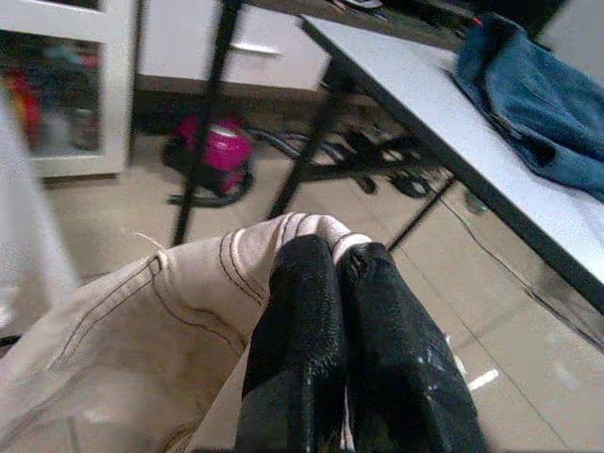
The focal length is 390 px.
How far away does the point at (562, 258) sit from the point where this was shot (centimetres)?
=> The depth of the point at (562, 258) is 31.9 cm.
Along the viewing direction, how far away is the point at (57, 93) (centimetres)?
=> The z-distance from the camera to the point at (57, 93) is 87.1 cm.
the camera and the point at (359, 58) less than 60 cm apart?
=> Yes
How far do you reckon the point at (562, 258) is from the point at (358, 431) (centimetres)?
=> The real-world distance between the point at (562, 258) and the point at (358, 431) is approximately 33.1 cm.
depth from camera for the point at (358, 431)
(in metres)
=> The estimated depth of the point at (358, 431) from the camera is 0.063 m.
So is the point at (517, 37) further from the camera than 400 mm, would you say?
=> Yes
